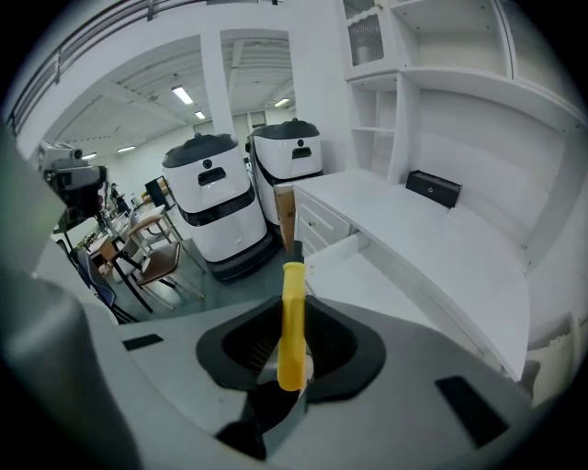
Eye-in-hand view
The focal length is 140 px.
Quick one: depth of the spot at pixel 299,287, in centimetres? approx. 10.7 cm
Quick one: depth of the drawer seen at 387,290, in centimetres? approx. 32.5 cm
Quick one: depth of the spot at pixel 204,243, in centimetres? approx. 86.0 cm
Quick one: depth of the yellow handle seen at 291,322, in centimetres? approx. 9.6 cm
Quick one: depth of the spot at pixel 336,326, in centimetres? approx. 6.6 cm
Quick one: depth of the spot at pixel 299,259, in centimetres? approx. 11.8 cm
